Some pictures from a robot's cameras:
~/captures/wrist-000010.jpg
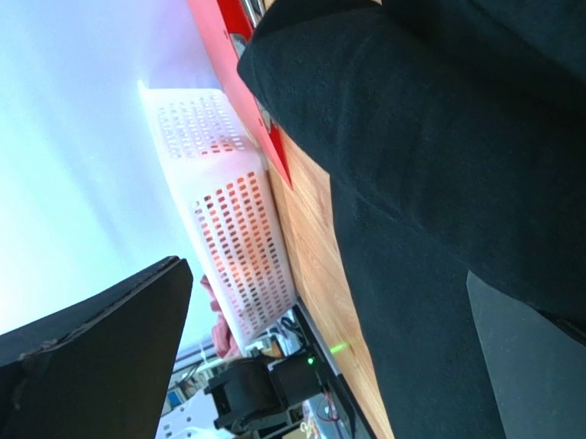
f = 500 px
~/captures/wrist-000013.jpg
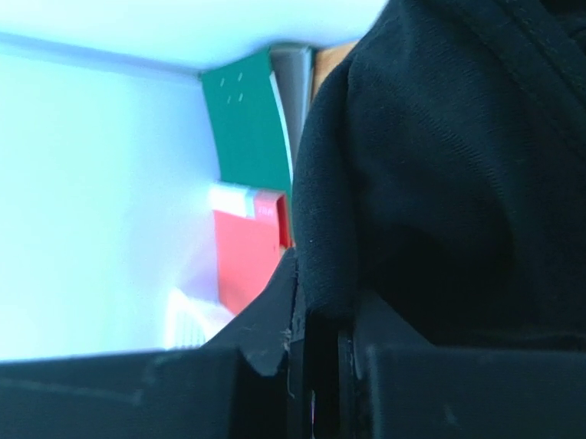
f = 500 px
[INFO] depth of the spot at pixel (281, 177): 754 mm.
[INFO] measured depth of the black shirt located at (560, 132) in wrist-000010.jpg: 97 mm.
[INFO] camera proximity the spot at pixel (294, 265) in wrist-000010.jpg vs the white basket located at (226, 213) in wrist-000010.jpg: The white basket located at (226, 213) in wrist-000010.jpg.
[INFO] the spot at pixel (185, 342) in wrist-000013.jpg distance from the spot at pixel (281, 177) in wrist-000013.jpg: 443 mm.
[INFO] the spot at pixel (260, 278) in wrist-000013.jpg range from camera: 842 mm.
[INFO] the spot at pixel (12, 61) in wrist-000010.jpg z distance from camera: 618 mm.
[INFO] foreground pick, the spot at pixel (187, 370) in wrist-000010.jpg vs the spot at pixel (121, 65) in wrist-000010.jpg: The spot at pixel (121, 65) in wrist-000010.jpg.
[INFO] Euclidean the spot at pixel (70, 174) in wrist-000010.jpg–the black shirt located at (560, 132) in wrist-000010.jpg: 731 mm.
